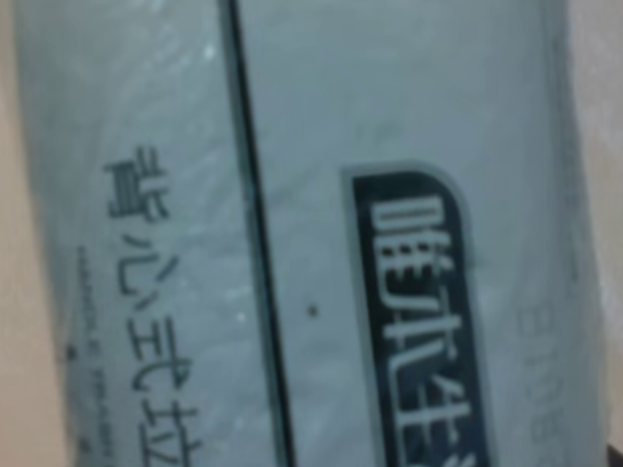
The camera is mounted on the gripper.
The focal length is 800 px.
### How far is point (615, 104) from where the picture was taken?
38.6 centimeters.

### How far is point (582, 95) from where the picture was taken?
38.7 centimeters.

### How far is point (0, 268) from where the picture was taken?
32.5 centimeters.

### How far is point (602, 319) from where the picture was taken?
32.5 centimeters.

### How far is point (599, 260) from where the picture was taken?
35.0 centimeters.

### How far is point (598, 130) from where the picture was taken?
37.9 centimeters.

